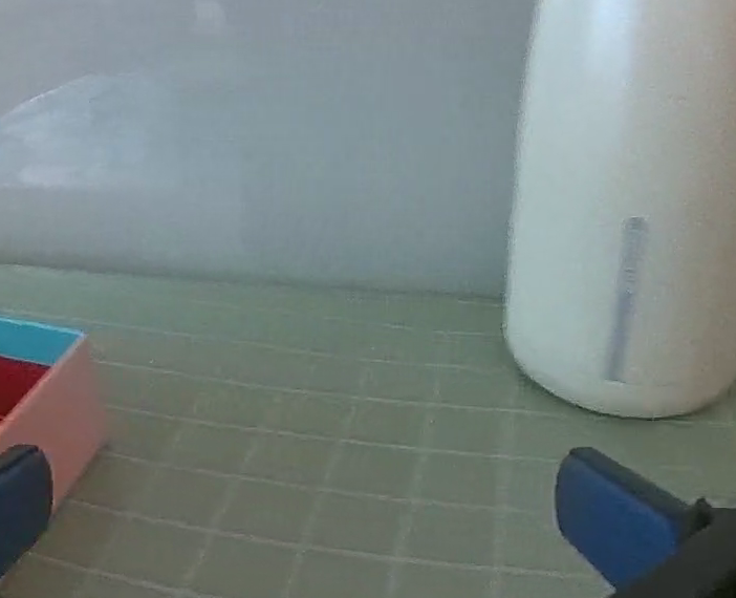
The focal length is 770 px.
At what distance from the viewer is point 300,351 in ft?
1.354

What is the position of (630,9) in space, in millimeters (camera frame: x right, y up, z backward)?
(106, 113, -284)

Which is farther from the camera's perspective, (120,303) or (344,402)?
(120,303)

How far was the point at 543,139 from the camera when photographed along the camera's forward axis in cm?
33.0

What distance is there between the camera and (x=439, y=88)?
1.421 ft

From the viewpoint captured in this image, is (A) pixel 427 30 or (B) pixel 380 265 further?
(B) pixel 380 265

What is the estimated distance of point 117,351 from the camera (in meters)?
0.414

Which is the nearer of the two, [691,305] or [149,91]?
[691,305]

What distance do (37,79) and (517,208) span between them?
334mm

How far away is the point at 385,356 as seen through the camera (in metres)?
0.409

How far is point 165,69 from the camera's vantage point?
462 mm

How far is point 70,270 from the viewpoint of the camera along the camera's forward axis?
54.2 cm

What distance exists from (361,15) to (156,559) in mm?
308

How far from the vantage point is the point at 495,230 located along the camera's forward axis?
0.463 m

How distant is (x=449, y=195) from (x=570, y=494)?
34.4 centimetres

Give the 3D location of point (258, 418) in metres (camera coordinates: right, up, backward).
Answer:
(-0.051, -0.056, -0.362)

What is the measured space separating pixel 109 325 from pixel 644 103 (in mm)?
314

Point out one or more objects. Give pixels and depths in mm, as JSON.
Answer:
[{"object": "thermos jug", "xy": [647, 145], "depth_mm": 298}, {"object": "fruit box", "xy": [41, 392], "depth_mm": 279}]
